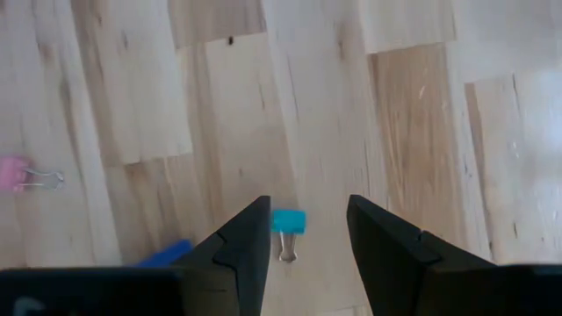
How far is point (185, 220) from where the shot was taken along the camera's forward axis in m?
0.14

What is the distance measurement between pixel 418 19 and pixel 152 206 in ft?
0.50

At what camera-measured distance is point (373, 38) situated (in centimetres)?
13.4

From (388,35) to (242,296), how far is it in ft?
0.42

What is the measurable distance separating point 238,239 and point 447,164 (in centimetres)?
11.2

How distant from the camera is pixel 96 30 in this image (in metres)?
0.13

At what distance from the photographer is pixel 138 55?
132 millimetres

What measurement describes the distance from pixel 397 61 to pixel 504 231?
0.10 m

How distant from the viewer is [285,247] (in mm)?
136

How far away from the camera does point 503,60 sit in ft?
0.44

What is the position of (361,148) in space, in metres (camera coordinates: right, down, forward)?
(0.035, -0.005, 0.135)

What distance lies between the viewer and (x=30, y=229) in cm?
13.4

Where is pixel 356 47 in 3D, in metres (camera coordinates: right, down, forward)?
(0.033, -0.052, 0.134)

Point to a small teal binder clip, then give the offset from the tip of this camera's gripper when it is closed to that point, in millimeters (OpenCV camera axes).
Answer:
(287,222), offset (-10, 11, 24)

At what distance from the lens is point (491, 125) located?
13.6cm
